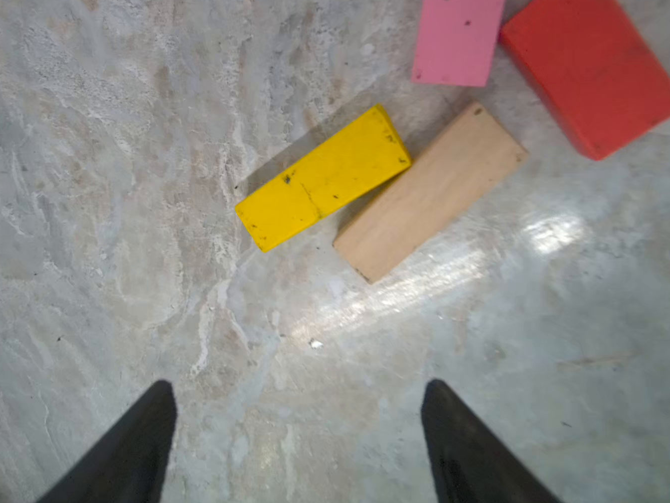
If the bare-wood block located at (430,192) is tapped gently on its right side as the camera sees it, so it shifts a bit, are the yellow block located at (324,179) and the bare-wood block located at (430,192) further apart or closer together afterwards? Closer together
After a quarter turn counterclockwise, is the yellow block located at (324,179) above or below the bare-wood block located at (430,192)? Below
